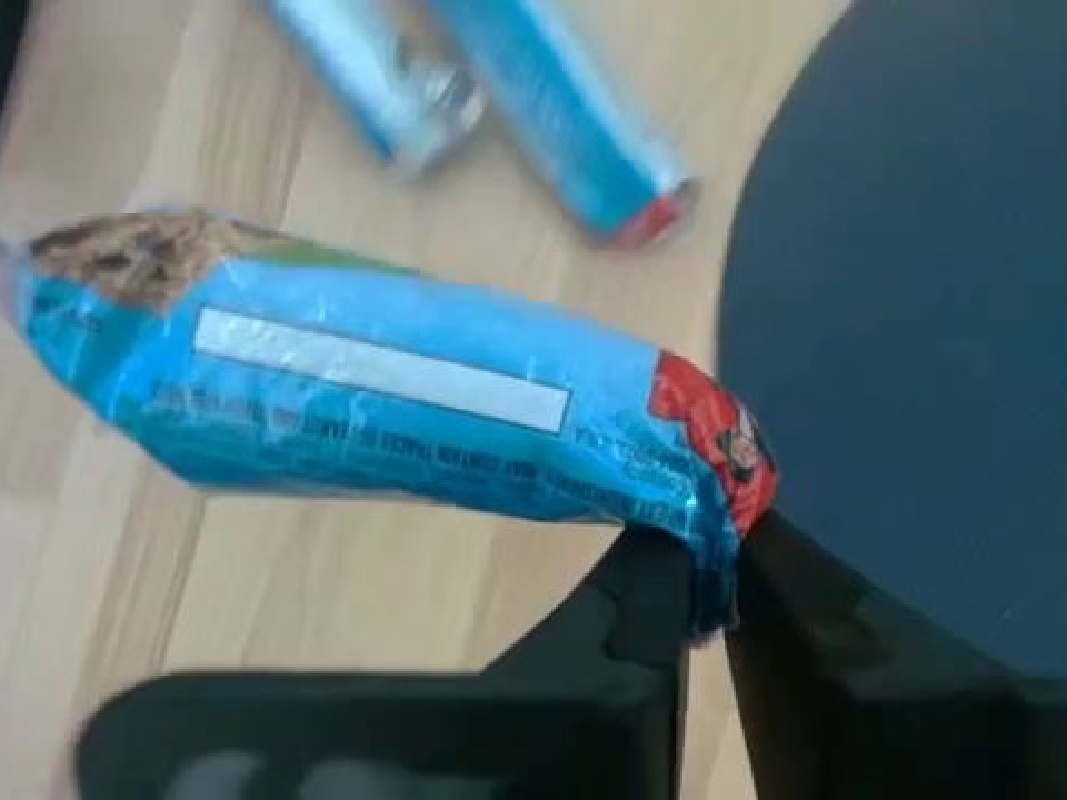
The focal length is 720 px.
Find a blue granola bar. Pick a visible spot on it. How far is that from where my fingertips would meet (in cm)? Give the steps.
Where the fingertips would meet: at (703, 520), depth ≈ 10.9 cm
Blue granola bar: at (392, 401), depth ≈ 8.7 cm
Forward = object depth - fingertip depth = 8.7 - 10.9 = -2.2 cm
Right of the fingertips ≈ -4.0 cm
Down from the fingertips ≈ -1.8 cm
Total distance = sqrt(forward^2 + right^2 + down^2) = sqrt((-2.2)^2 + (-4.0)^2 + (-1.8)^2) = 4.9 cm
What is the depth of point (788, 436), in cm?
25.4
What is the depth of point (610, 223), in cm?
23.3
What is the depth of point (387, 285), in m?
0.09
